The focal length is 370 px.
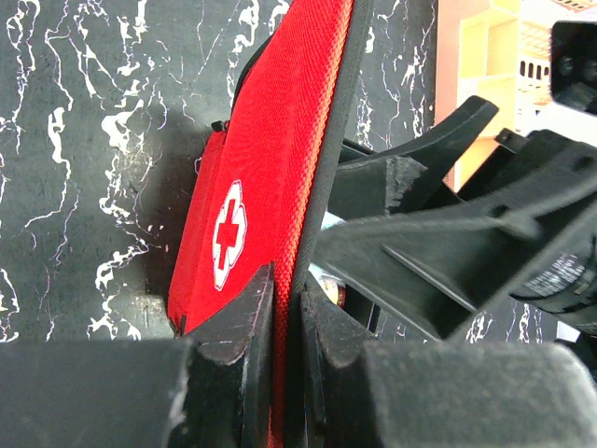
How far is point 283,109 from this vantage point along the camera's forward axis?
137 millimetres

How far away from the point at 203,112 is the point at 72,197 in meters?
0.16

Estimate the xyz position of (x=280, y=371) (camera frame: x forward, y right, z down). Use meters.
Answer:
(0.113, -0.004, 0.045)

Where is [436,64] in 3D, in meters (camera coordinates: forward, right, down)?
(0.554, 0.220, -0.247)

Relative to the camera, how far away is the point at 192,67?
39.7 centimetres

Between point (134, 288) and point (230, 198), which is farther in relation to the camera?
point (134, 288)

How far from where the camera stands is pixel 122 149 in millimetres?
373

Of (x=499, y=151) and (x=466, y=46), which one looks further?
(x=466, y=46)

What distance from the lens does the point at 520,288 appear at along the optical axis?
194mm

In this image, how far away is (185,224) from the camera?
1.247 ft

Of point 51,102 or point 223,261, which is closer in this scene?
point 223,261

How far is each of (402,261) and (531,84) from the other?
0.66 metres

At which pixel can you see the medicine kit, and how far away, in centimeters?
[252, 177], 15.6 centimeters

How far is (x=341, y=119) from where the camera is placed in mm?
117

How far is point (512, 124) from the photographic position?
511 mm

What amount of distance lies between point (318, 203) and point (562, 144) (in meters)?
0.12

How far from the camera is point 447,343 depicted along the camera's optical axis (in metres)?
0.03

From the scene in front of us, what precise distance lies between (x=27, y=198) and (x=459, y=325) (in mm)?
377
